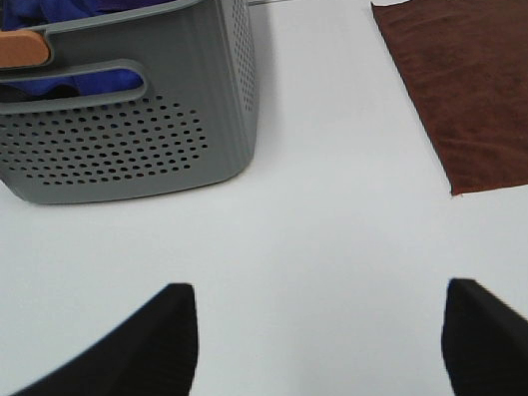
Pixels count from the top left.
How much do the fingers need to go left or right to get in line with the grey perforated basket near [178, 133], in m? Left 0.111 m
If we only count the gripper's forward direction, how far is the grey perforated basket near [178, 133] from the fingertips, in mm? 297 mm
